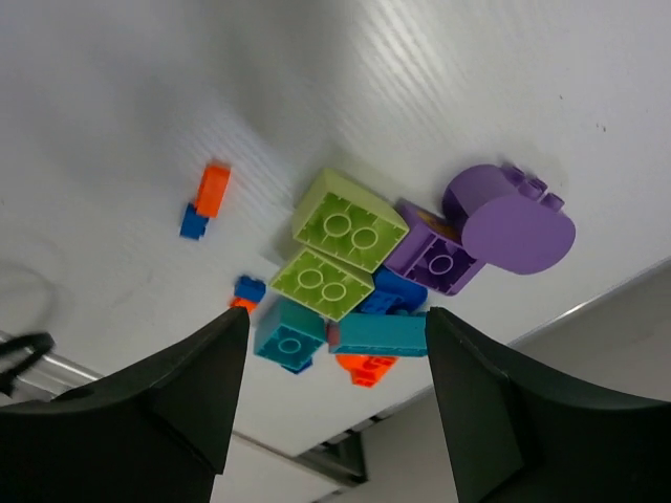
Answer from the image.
What is the separation between the fingertips and the purple brick seen at x=432, y=259? [mm]

84 mm.

